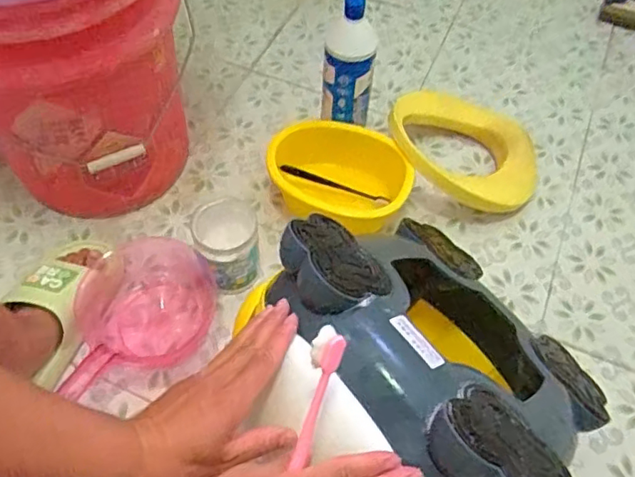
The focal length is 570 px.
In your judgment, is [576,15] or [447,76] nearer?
[447,76]

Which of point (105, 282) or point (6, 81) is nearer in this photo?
point (6, 81)

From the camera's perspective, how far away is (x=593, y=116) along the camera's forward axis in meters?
1.02

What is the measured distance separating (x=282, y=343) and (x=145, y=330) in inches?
15.60

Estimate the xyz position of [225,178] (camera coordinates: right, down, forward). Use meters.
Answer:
(-0.148, -0.096, 0.913)

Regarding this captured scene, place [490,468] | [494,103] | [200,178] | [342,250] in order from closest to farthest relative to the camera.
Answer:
[490,468] < [342,250] < [200,178] < [494,103]

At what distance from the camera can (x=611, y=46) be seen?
1.13 meters

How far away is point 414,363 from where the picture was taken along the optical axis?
1.438 feet

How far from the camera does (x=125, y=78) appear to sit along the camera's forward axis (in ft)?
2.16

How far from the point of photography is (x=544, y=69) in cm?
107.7

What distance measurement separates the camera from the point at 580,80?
106.5 cm

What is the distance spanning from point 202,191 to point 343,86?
27.5cm

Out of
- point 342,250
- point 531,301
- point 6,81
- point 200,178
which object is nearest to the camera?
point 342,250

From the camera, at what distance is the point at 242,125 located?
0.96m

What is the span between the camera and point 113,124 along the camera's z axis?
0.71 m

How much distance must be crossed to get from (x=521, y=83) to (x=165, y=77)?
678 millimetres

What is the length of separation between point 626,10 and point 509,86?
1.037 feet

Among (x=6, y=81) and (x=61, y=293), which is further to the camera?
(x=61, y=293)

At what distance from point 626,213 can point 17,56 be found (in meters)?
0.88

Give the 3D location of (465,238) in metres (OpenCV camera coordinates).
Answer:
(0.227, 0.001, 0.873)

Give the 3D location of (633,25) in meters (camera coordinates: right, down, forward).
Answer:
(0.630, -0.425, 1.136)

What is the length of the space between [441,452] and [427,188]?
0.58 m

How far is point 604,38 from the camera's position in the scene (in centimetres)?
114.4
